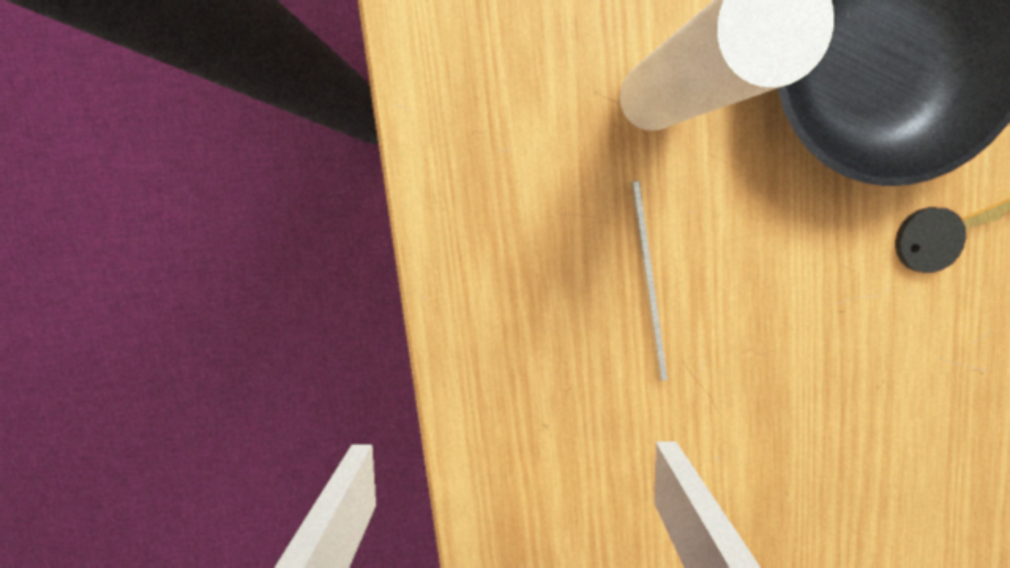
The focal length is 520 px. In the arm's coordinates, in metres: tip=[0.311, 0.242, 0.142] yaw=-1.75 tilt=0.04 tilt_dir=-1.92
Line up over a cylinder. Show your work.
Cylinder: pixel (726, 59)
Spot straight below the gripper: (502, 350)
Error right in the image ≈ 0.050 m
Error up in the image ≈ 0.094 m
Image right, in the arm's axes = (cos(yaw), sin(yaw)) = (cos(-1.75), sin(-1.75)) = (-0.178, -0.984)
Image up, in the arm's axes = (-sin(yaw), cos(yaw)) = (0.984, -0.178)
Move = error right × image right + error up × image up = 0.050 × (-0.178, -0.984) + 0.094 × (0.984, -0.178) = (0.084, -0.066) m
New position = tip + move = (0.311, 0.242) + (0.084, -0.066) = (0.395, 0.176) m
Length of the move = √(0.084² + (-0.066)²) = 0.107 m
Already lined up (within 0.02 m)? 0.107 ≥ 0.02, so no
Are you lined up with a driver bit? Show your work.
Driver bit: pixel (649, 280)
Spot straight below the gripper: (502, 350)
Error right in the image ≈ 0.061 m
Error up in the image ≈ 0.029 m
Image right, in the arm's axes = (cos(yaw), sin(yaw)) = (cos(-1.75), sin(-1.75)) = (-0.178, -0.984)
Image up, in the arm's axes = (-sin(yaw), cos(yaw)) = (0.984, -0.178)
Move = error right × image right + error up × image up = 0.061 × (-0.178, -0.984) + 0.029 × (0.984, -0.178) = (0.018, -0.065) m
New position = tip + move = (0.311, 0.242) + (0.018, -0.065) = (0.329, 0.177) m
Length of the move = √(0.018² + (-0.065)²) = 0.067 m
Lined up (within 0.02 m)? 0.067 ≥ 0.02, so no
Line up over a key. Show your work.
Key: pixel (939, 235)
Spot straight below the gripper: (502, 350)
Error right in the image ≈ 0.180 m
Error up in the image ≈ 0.045 m
Image right, in the arm's axes = (cos(yaw), sin(yaw)) = (cos(-1.75), sin(-1.75)) = (-0.178, -0.984)
Image up, in the arm's axes = (-sin(yaw), cos(yaw)) = (0.984, -0.178)
Move = error right × image right + error up × image up = 0.180 × (-0.178, -0.984) + 0.045 × (0.984, -0.178) = (0.012, -0.185) m
New position = tip + move = (0.311, 0.242) + (0.012, -0.185) = (0.323, 0.057) m
Length of the move = √(0.012² + (-0.185)²) = 0.185 m
Already lined up (within 0.02 m)? 0.185 ≥ 0.02, so no
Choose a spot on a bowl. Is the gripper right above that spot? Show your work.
Bowl: pixel (905, 89)
Spot straight below the gripper: (502, 350)
Error right in the image ≈ 0.158 m
Error up in the image ≈ 0.102 m
Image right, in the arm's axes = (cos(yaw), sin(yaw)) = (cos(-1.75), sin(-1.75)) = (-0.178, -0.984)
Image up, in the arm's axes = (-sin(yaw), cos(yaw)) = (0.984, -0.178)
Move = error right × image right + error up × image up = 0.158 × (-0.178, -0.984) + 0.102 × (0.984, -0.178) = (0.072, -0.174) m
New position = tip + move = (0.311, 0.242) + (0.072, -0.174) = (0.383, 0.068) m
Length of the move = √(0.072² + (-0.174)²) = 0.188 m
Lined up (within 0.02 m)? 0.188 ≥ 0.02, so no
